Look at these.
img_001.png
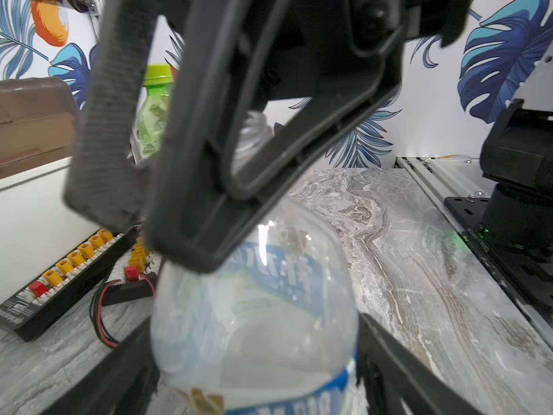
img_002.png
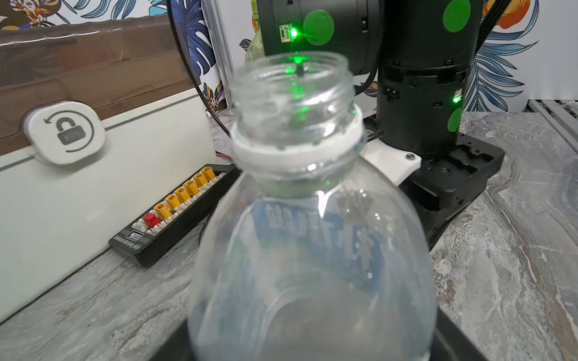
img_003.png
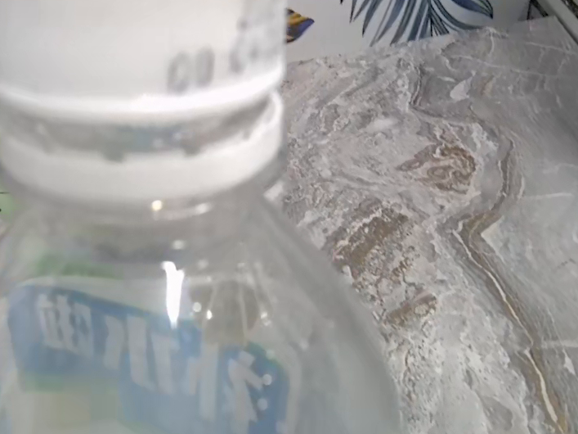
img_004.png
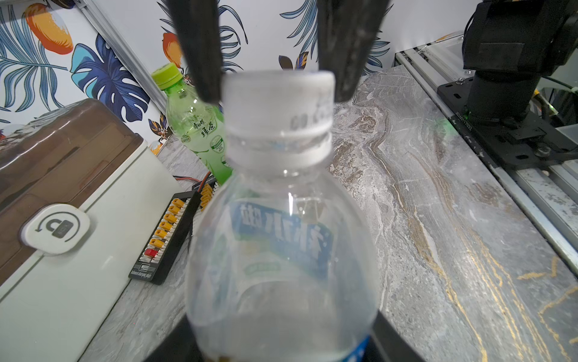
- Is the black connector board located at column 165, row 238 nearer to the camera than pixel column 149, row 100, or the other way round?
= black connector board located at column 165, row 238
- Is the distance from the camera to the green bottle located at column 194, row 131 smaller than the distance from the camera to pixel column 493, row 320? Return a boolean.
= false
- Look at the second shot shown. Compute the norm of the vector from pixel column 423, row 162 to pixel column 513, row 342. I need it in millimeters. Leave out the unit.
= 135
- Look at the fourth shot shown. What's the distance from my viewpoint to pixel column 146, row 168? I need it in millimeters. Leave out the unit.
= 348
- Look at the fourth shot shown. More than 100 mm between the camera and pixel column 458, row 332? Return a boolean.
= true
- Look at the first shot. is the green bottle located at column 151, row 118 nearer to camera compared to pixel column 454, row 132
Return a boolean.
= true
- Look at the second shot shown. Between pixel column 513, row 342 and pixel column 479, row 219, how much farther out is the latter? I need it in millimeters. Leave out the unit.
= 88
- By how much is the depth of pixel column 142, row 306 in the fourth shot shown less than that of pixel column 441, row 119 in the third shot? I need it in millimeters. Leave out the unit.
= 184
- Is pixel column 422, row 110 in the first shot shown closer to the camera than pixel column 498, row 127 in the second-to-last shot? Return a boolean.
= false
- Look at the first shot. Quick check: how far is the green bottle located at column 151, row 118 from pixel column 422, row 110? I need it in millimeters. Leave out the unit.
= 567
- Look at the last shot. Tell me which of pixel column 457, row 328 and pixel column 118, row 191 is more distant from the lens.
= pixel column 118, row 191
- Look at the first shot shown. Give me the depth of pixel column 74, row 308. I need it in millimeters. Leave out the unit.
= 246
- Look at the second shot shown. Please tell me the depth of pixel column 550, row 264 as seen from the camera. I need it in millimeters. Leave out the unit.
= 215
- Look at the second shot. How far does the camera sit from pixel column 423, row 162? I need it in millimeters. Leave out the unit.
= 169
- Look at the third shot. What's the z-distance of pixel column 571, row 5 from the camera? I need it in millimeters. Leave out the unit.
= 575
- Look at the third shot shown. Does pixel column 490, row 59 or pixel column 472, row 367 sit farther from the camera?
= pixel column 490, row 59
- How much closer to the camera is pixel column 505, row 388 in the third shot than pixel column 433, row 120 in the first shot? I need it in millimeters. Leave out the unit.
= 246
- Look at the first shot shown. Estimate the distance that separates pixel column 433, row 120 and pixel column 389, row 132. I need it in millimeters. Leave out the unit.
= 93
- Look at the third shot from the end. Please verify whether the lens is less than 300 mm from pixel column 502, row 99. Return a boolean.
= false
